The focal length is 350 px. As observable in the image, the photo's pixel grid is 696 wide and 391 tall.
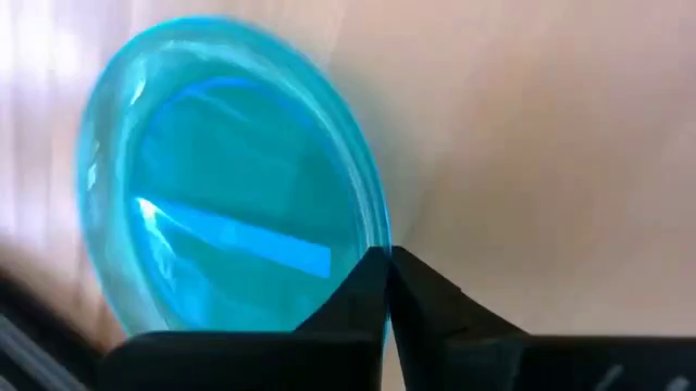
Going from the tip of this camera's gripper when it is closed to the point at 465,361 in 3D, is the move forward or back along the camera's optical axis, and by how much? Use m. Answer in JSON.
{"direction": "back", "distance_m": 0.059}

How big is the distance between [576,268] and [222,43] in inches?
5.47

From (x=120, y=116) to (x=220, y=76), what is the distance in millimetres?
61

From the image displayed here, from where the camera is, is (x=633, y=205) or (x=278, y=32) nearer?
(x=633, y=205)

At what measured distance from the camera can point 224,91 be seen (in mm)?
131

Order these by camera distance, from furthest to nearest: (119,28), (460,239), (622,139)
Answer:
1. (119,28)
2. (460,239)
3. (622,139)

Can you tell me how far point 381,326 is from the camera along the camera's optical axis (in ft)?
0.20

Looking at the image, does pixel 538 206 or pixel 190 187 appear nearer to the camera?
pixel 538 206

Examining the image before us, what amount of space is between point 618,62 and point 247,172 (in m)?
0.12

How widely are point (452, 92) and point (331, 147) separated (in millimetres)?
42

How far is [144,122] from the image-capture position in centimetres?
15.1

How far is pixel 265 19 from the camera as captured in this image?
122mm

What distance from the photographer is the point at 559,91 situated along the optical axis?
0.10 m

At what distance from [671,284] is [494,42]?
0.273ft

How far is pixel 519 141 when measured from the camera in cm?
10.2

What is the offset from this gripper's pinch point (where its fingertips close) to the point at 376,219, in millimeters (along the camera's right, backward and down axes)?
(-1, -10, -12)

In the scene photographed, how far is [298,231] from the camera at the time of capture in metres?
0.13

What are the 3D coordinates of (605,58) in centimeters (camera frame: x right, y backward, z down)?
(6.6, -9.0, -3.7)

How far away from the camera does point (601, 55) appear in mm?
91

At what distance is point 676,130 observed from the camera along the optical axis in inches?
3.49

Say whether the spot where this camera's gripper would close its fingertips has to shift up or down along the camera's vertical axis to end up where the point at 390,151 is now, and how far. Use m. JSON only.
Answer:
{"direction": "up", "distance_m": 0.035}

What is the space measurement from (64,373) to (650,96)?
0.945 ft

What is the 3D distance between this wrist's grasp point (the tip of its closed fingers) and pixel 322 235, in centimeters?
2.7

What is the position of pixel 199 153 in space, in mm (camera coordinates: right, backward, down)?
(-61, -141, -18)

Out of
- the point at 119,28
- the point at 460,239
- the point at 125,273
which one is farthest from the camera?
the point at 125,273

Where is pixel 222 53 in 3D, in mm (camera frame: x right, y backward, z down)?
(-47, -127, -53)

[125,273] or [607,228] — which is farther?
[125,273]
